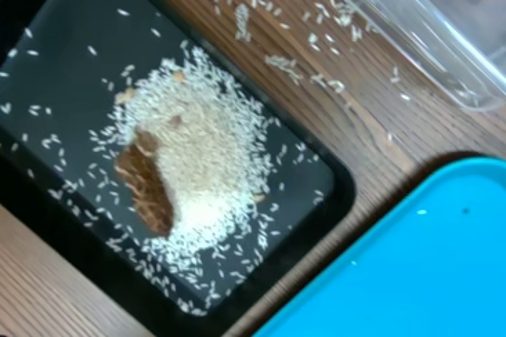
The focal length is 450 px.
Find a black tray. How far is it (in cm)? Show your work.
Location: (31, 97)
Opposite edges: (45, 238), (215, 49)
Apparent size = sqrt((215 - 45)^2 + (238 - 49)^2) = 254 px
Real size: about 19.0 cm
Depth = focal length * real size / apparent size = 450 * 19.0 / 254 = 33.7 cm
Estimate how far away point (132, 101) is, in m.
0.330
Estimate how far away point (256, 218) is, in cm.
34.3
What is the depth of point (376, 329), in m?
0.353
